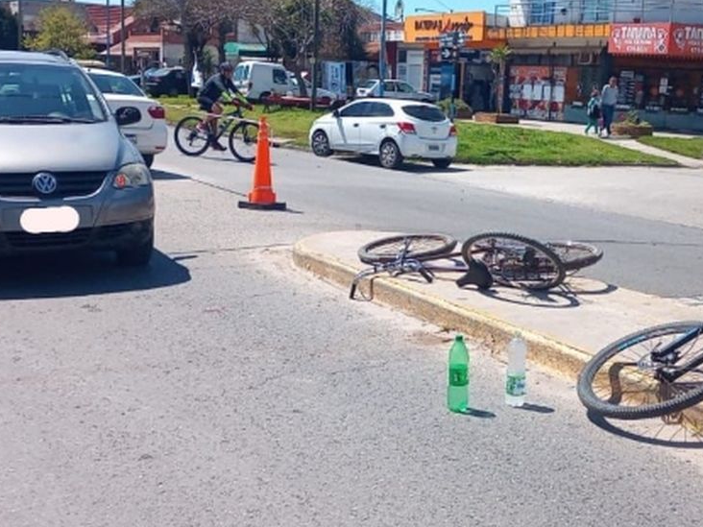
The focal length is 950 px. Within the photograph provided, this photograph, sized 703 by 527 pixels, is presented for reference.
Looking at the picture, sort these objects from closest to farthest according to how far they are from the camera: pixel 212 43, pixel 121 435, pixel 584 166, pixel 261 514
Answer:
pixel 261 514
pixel 121 435
pixel 584 166
pixel 212 43

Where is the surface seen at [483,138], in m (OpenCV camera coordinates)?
(3.51, -3.32, 24.76)

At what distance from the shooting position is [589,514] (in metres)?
4.00

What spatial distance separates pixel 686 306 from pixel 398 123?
1303 centimetres

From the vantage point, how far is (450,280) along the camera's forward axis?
7594 millimetres

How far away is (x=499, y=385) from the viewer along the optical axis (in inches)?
221

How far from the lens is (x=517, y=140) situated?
24667 mm

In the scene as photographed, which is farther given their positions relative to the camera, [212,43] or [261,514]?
[212,43]

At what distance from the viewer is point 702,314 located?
720 cm

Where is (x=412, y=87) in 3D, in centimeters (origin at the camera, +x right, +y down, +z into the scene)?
(274, -788, 4188)

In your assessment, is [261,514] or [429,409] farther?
[429,409]

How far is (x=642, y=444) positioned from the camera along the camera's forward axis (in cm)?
476

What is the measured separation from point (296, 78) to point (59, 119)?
3383cm

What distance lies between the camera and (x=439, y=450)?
15.3 feet

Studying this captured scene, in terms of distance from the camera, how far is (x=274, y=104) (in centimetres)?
3634

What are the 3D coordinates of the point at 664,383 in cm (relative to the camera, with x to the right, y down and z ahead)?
(169, 65, 504)

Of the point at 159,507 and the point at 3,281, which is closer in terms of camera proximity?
the point at 159,507

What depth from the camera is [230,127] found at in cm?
1868

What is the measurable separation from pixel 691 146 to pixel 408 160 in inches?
389

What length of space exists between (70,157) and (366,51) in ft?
168

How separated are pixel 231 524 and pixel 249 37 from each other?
61.4m

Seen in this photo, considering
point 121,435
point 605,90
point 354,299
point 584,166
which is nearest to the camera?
point 121,435

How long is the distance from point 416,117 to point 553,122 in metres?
19.1
